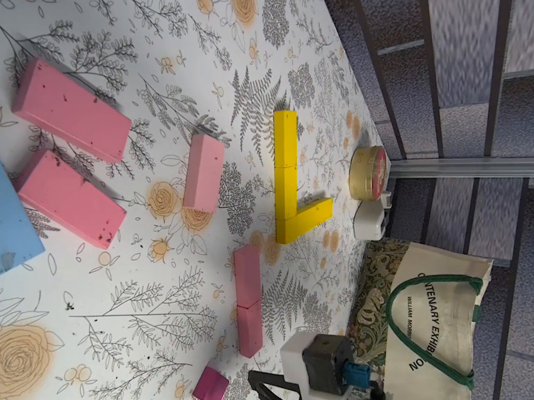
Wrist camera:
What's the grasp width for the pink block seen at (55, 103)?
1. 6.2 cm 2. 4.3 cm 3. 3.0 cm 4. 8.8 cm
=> 3
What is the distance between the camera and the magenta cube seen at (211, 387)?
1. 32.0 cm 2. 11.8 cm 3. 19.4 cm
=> 1
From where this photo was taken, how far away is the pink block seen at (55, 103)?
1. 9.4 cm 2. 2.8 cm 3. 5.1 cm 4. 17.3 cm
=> 4
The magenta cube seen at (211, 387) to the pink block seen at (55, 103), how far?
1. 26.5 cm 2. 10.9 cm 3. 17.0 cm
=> 1
